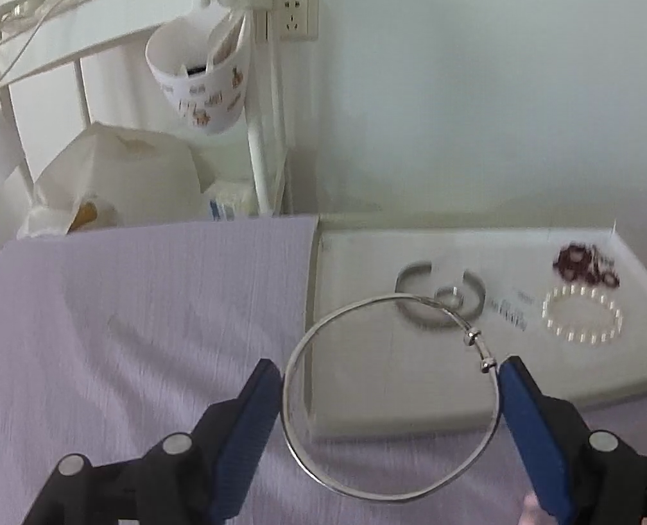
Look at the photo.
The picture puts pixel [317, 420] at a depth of 187 mm.
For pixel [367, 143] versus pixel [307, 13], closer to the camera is pixel [307, 13].
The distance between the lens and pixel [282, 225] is 378 mm.
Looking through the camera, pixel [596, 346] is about 229 mm away.
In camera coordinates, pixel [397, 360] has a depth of 244 mm.
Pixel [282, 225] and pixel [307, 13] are 413 mm apart.
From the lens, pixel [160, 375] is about 245 mm away.
